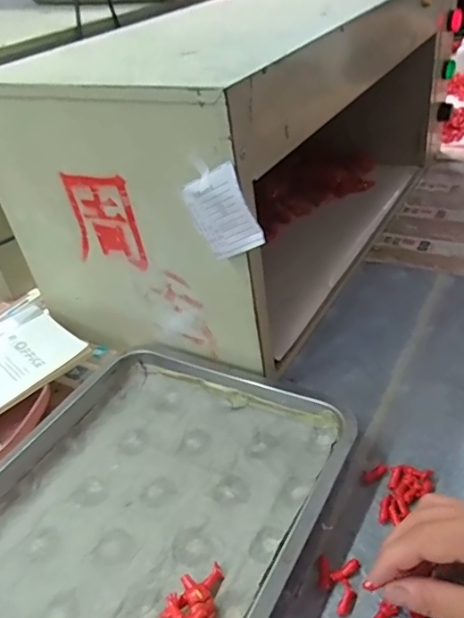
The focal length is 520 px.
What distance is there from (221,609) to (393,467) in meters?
0.171

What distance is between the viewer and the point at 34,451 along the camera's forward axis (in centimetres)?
44.2

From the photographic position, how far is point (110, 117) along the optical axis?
0.398 m

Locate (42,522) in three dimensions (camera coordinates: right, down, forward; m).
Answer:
(-0.152, 0.172, 0.414)

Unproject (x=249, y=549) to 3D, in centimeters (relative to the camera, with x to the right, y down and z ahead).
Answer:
(1.3, 17.6, 36.9)

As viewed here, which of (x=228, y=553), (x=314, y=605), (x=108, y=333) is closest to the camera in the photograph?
(x=314, y=605)

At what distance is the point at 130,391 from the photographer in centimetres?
51.9

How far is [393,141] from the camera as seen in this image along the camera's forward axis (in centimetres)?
84.3

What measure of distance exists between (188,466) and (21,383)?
0.616 feet

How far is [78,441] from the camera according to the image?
0.472 metres

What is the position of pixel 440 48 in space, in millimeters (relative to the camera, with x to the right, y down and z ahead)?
(292, -363, 736)

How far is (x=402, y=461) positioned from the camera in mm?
417

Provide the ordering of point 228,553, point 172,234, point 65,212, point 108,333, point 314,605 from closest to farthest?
point 314,605, point 228,553, point 172,234, point 65,212, point 108,333

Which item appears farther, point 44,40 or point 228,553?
point 44,40

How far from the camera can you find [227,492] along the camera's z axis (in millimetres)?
416

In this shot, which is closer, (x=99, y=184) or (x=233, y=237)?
(x=233, y=237)

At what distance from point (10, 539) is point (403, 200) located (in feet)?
2.158

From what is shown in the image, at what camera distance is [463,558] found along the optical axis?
284mm

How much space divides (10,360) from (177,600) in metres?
0.308

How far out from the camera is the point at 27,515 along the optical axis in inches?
16.52

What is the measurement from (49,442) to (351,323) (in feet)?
1.089

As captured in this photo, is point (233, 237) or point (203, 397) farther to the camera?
point (203, 397)

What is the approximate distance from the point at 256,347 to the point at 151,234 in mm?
135
